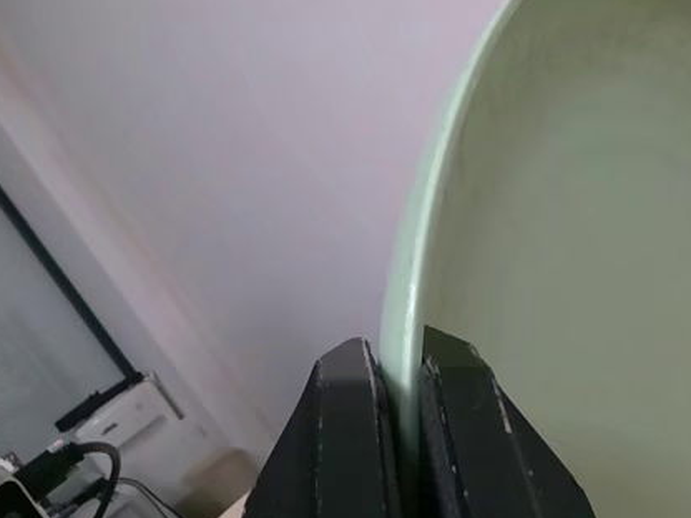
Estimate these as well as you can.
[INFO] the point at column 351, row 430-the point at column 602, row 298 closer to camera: point at column 351, row 430
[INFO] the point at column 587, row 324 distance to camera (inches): 5
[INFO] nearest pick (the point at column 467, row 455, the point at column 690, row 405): point at column 467, row 455
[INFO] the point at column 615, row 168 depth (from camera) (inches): 6
